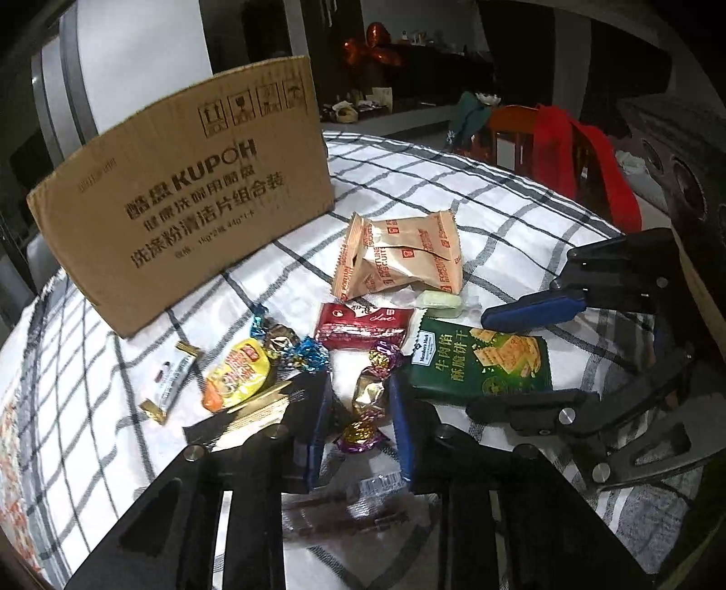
If you measured the red candy with a tape, what would you get along its longest side? [m] Answer in JSON.
=> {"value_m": 0.049}
Grasp planning: width of the red candy? [m] Answer in JSON.
=> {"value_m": 0.023}
Give the depth of the green cracker bag relative to the camera. [m] Answer in JSON.
=> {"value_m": 0.132}
